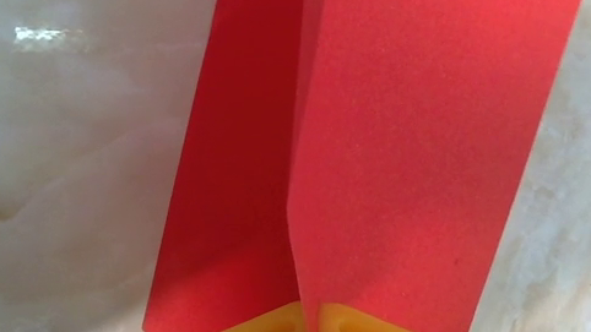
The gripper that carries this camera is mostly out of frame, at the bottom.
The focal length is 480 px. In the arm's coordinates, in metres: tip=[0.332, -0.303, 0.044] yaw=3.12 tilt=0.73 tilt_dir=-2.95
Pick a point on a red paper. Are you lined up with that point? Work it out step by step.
Red paper: at (226, 271)
Where the gripper would land if it went straight down: (241, 268)
Offset right in the picture ≈ -0.004 m
Offset up in the picture ≈ 0.001 m
Picture right, in the arm's axes = (cos(yaw), sin(yaw)) = (cos(3.12), sin(3.12)) = (-1.000, 0.022)
Picture up, in the arm's axes = (-sin(yaw), cos(yaw)) = (-0.022, -1.000)
Move = offset right * picture right + offset up * picture up = -0.004 * (-1.000, 0.022) + 0.001 * (-0.022, -1.000) = (0.004, -0.001) m
Goal = tip + move = (0.332, -0.303) + (0.004, -0.001) = (0.336, -0.304) m
Length of the move = sqrt(0.004^2 + (-0.001)^2) = 0.004 m
Lined up (within 0.02 m)? 0.004 < 0.02, so yes
